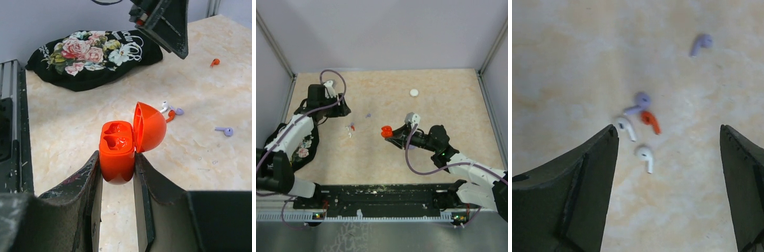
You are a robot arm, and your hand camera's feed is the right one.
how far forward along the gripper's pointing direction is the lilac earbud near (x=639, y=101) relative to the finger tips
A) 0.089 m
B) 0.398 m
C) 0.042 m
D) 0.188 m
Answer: A
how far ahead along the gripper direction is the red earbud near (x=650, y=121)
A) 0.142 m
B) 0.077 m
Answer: B
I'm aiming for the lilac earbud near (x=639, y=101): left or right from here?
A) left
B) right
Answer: A
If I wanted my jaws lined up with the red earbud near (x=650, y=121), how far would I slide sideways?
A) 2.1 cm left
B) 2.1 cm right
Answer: A
